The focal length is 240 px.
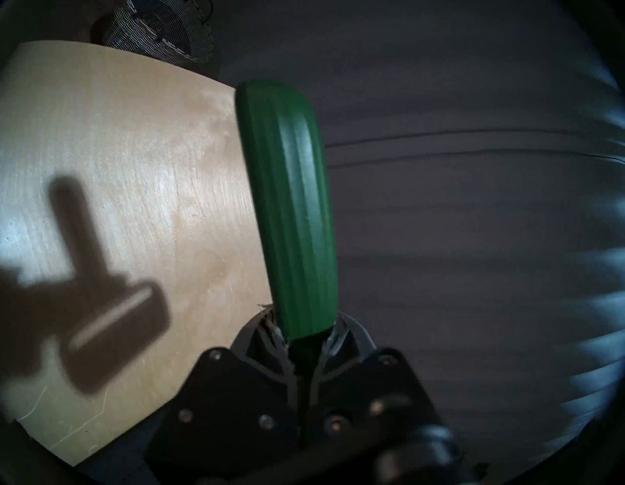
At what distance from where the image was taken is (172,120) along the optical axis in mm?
240

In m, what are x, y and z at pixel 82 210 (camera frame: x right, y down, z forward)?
(-0.181, -0.024, 0.160)

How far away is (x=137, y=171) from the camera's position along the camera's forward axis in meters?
0.206

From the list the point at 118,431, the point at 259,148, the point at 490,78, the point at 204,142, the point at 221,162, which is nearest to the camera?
the point at 259,148

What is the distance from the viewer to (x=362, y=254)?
1.081m

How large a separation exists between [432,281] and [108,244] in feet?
3.606

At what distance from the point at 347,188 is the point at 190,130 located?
31.89 inches

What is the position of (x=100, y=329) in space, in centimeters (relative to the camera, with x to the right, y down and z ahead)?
(-17.6, 7.5, 17.1)

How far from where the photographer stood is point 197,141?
0.903 ft

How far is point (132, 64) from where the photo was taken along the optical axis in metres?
0.187

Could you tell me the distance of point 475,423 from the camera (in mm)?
1035

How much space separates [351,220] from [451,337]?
0.714 m

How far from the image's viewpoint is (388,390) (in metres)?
0.064

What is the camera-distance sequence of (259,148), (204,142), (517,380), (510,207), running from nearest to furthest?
(259,148) → (204,142) → (510,207) → (517,380)

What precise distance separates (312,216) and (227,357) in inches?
2.17

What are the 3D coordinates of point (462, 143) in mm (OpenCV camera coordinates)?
(562, -357, 802)

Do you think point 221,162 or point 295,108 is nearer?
point 295,108

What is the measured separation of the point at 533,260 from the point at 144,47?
1627 millimetres

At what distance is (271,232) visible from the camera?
76 mm

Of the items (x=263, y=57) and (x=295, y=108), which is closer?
(x=295, y=108)

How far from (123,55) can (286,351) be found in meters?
0.292

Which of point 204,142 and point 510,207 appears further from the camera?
point 510,207

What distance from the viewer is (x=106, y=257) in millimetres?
180
